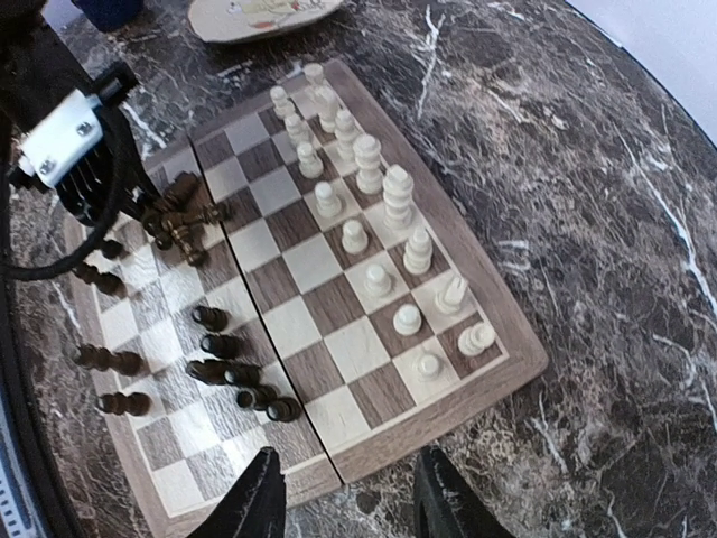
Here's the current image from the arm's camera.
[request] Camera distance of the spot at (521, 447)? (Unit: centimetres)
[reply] Approx. 21.5 cm
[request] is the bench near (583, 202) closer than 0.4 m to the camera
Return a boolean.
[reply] True
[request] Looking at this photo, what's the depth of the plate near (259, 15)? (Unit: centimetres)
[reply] Approx. 35.5 cm
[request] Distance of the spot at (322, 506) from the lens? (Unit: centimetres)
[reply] Approx. 21.8 cm
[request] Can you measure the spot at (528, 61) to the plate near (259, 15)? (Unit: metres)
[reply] Approx. 0.289 m
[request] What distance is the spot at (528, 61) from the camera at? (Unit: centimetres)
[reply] Approx. 30.8 cm
